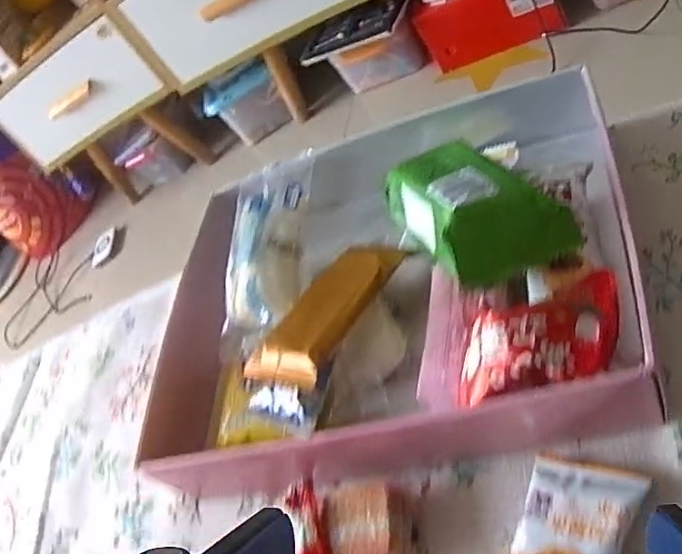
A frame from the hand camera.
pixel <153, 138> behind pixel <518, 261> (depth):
1.045 m.
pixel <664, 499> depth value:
0.221 m.
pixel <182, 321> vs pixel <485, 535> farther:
Pixel <182, 321>.
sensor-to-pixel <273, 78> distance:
1.189 m.
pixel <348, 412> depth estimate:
0.303 m.
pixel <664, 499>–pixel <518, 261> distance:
0.110 m.
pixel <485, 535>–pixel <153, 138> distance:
1.204 m.
